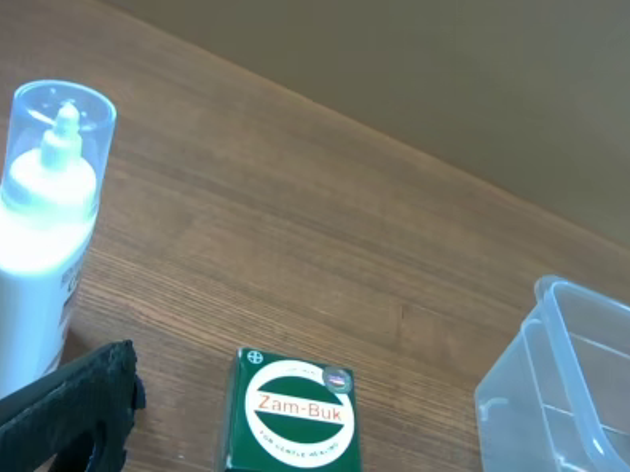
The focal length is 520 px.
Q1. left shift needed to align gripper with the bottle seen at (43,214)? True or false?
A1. True.

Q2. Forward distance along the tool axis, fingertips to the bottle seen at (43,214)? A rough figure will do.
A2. 0.07 m.

